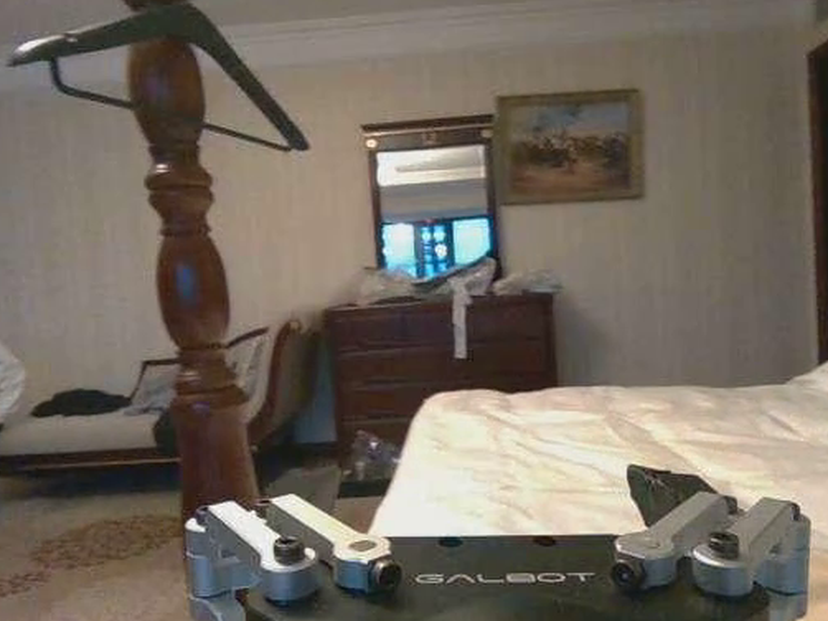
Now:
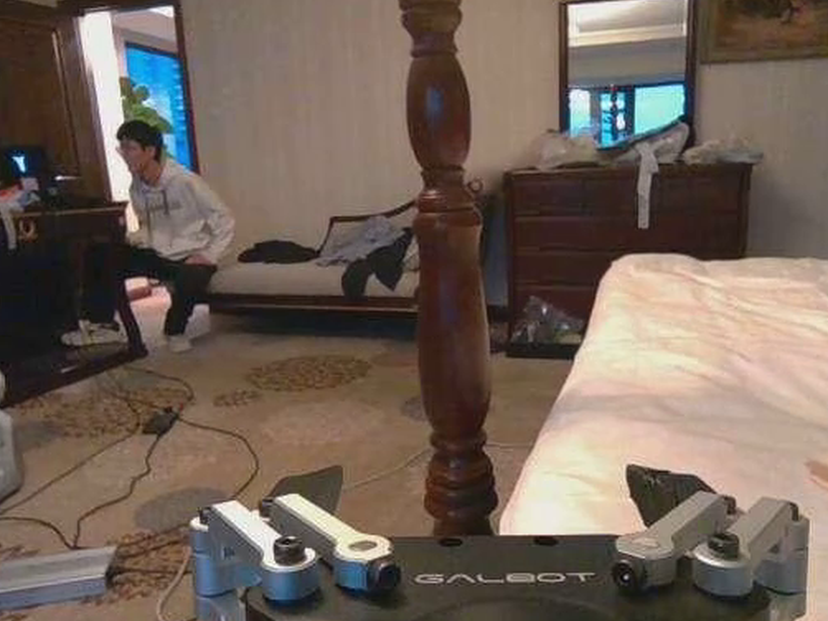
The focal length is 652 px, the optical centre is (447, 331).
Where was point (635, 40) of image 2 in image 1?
[445, 180]
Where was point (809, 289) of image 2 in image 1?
[595, 422]
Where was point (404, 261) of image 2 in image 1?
hidden
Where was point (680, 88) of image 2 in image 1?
[488, 224]
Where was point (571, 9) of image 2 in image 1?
[380, 156]
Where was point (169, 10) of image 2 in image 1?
out of view
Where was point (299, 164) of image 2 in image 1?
[106, 307]
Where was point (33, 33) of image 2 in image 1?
out of view
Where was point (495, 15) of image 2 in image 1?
[308, 162]
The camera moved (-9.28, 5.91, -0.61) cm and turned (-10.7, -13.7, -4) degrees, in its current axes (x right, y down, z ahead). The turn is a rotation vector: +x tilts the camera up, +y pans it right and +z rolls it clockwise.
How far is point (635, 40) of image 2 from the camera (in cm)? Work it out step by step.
Match in image 1: (445, 180)
Lens distortion: small
Corrected for the turn = (445, 180) rotated by (10.7, 13.7, 4) degrees = (626, 43)
Parallax in x = 626 − 635 = -9 px, too small to triangulate
Estimated depth ≈ 342.1 cm
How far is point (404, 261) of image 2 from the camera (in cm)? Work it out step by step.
Match in image 1: hidden, so can't triangulate
Estimated depth ≈ 337.8 cm
